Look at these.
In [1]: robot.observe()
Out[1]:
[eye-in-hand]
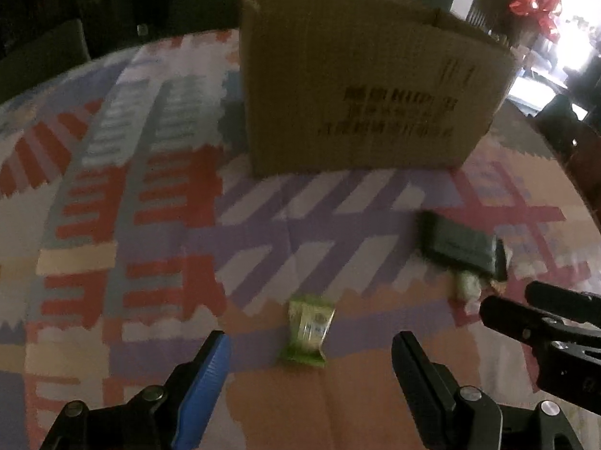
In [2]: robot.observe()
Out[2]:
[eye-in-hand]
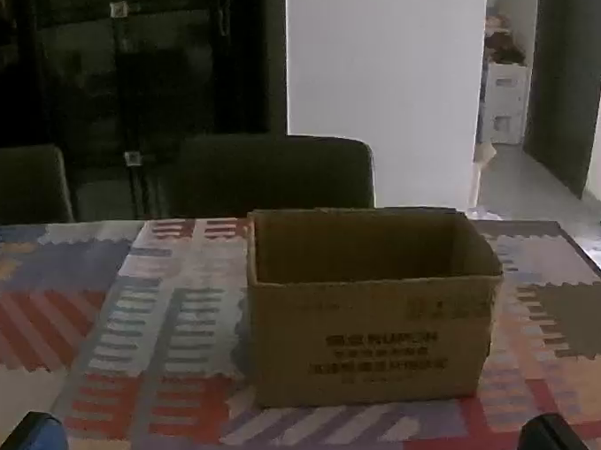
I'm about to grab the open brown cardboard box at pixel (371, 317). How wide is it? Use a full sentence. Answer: The physical width of the open brown cardboard box at pixel (371, 317) comes out to 0.221 m.
